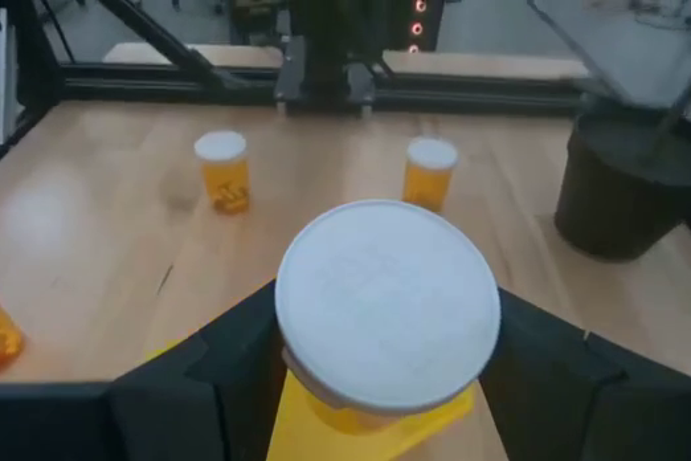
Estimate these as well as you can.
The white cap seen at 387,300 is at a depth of 88 millimeters.
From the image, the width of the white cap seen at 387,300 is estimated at 46 millimeters.
